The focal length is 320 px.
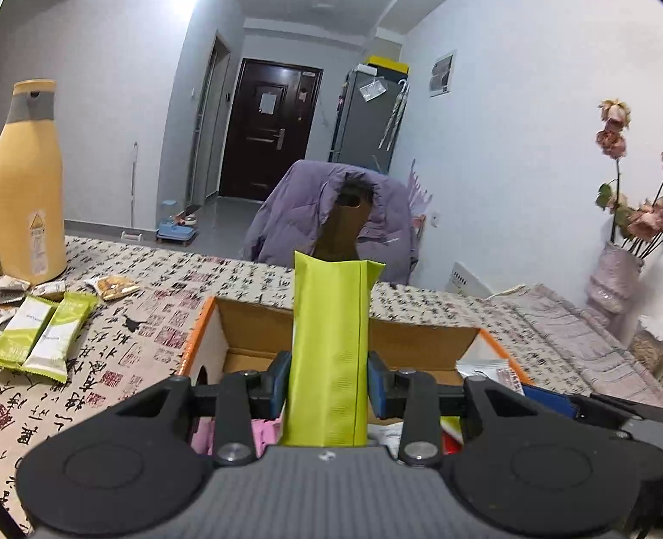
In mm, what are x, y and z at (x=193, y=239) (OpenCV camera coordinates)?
(-1246, -281, 2698)

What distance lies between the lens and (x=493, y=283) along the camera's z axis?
1269 mm

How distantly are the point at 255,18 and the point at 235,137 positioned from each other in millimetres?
1858

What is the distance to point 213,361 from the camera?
0.915ft

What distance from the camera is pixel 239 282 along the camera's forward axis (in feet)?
1.69

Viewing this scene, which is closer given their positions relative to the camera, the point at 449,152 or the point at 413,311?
the point at 413,311

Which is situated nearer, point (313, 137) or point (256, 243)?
point (256, 243)

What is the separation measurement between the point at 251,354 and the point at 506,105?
155.4 centimetres

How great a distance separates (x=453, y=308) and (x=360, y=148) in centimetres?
259.7

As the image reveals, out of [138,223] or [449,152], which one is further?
[138,223]

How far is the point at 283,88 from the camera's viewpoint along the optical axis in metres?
4.08

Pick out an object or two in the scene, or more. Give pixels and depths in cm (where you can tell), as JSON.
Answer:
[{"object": "lime green snack packet", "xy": [331, 349], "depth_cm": 14.2}, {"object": "tall yellow bottle", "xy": [26, 182]}, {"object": "open cardboard box", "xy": [199, 332], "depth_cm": 25.3}]

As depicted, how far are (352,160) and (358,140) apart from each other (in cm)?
19.6

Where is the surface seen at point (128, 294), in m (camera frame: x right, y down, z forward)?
(-0.291, 0.034, 0.394)

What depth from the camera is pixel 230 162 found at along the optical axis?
4.37 meters

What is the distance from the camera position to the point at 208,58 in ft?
8.59

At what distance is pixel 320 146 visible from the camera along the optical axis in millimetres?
4488

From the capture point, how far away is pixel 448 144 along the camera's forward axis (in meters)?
1.83
